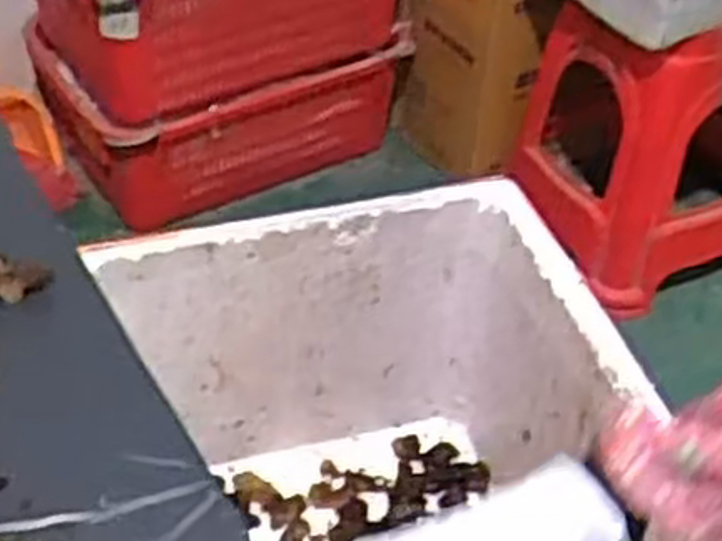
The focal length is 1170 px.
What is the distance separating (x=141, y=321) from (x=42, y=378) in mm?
352

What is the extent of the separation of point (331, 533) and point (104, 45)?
2.847ft

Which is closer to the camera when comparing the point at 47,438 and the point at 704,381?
the point at 47,438

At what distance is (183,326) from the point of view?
1066 millimetres

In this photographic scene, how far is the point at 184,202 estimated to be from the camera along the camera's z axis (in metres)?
1.973

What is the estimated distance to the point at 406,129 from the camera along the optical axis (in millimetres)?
2078

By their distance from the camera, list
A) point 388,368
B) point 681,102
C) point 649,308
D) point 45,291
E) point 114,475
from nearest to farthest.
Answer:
point 114,475 → point 45,291 → point 388,368 → point 681,102 → point 649,308

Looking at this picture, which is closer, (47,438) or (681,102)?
(47,438)

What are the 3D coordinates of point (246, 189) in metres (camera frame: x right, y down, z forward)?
(-0.199, -0.140, 2.017)

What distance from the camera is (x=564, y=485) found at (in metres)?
0.493

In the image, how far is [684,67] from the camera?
65.02 inches

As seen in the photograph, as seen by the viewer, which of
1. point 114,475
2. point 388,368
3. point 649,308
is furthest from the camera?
point 649,308

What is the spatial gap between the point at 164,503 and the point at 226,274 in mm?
419

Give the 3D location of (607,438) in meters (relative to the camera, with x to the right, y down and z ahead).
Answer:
(0.101, 0.069, 0.483)

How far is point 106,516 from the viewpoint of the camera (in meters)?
0.628

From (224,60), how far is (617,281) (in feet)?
2.289

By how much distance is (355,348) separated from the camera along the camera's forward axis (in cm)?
115.4

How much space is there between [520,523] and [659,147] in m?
1.318

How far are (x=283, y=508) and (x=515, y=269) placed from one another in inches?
13.88

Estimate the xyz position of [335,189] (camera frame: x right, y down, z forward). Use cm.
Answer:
(-4.7, -14.5, 209.3)

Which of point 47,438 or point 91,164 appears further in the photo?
point 91,164

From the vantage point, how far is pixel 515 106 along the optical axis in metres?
1.952

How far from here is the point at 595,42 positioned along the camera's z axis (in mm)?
1735
